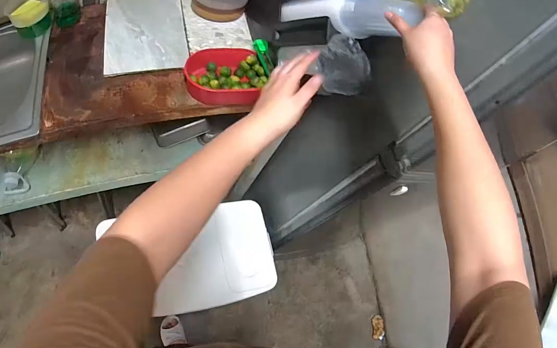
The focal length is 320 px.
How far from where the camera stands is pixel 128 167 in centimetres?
92.1

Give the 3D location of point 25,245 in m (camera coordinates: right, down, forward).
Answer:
(-1.251, 0.302, 1.204)

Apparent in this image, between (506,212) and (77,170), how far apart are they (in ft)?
3.428

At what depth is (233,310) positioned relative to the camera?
1375 mm

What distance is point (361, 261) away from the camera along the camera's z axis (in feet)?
5.782

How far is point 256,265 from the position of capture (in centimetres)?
109.2

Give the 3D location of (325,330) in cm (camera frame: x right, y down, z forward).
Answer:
(26.2, 81.2, 154.0)

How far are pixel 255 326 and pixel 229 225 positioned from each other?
2.027 feet

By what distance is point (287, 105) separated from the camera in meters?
0.429

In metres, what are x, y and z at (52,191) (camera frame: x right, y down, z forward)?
(-0.685, 0.026, 0.807)

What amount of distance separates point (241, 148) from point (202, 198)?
0.083 meters

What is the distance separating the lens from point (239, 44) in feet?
2.504

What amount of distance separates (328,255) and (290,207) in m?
0.694

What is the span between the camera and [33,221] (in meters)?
1.206

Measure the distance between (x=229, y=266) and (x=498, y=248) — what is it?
0.925 meters

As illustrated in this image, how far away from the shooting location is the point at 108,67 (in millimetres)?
613

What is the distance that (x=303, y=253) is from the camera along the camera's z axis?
1.655 metres
